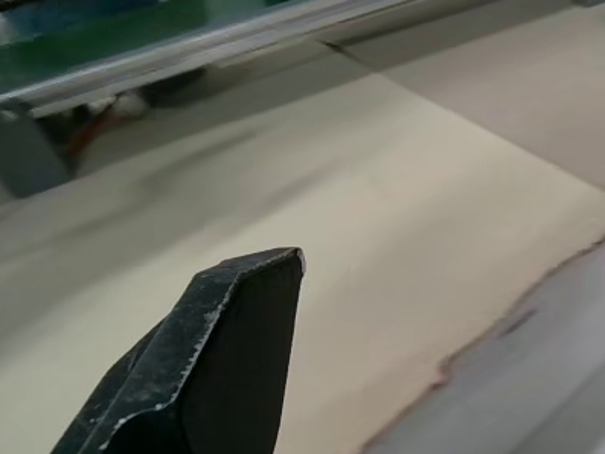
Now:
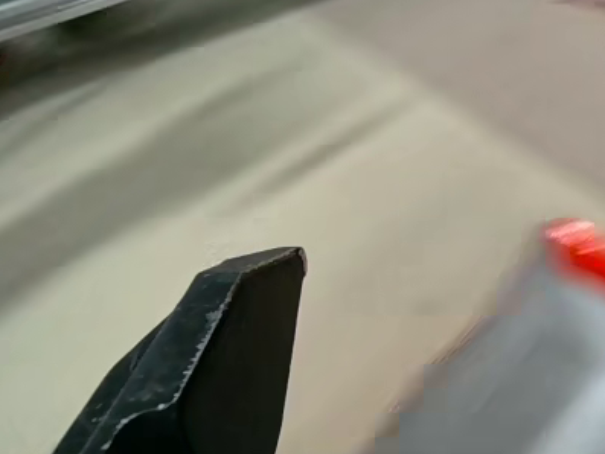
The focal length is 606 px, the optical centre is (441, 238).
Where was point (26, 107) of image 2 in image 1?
[111, 163]
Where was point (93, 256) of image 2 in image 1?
[159, 300]
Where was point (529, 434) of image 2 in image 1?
out of view
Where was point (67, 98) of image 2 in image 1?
[150, 155]
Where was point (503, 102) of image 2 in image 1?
[585, 151]
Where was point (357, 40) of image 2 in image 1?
[432, 98]
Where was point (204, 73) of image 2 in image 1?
[281, 131]
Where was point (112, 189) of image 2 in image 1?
[183, 236]
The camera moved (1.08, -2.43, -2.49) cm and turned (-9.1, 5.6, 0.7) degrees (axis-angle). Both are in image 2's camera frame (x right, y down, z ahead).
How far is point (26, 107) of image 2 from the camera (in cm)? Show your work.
In image 1: (111, 163)
Lens distortion: too large to triangulate
Depth by eye ≈ 41.8 cm
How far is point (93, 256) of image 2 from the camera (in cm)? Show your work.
In image 1: (159, 300)
Lens distortion: small
With the camera's turn undone = (159, 300) rotated by (9.1, -5.6, -0.7) degrees = (85, 208)
Disparity in y = 208 - 256 = -48 px
Pixels from centre = 208 - 238 = -30 px
Depth = (focal length · move down - pixels from centre · move ahead) / disparity = (606 · (-2.43) - (-30) · (-2.49)) / (-48) = (-1472.58 - 74.7) / (-48) = -1547.28 / (-48) = 32.2 cm
